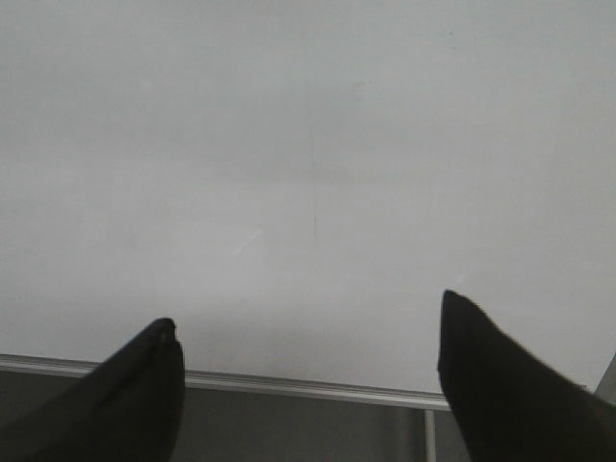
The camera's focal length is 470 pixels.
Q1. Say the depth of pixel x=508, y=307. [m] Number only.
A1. 0.350

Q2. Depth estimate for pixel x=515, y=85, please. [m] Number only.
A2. 0.270

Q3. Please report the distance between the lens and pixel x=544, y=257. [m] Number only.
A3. 0.326

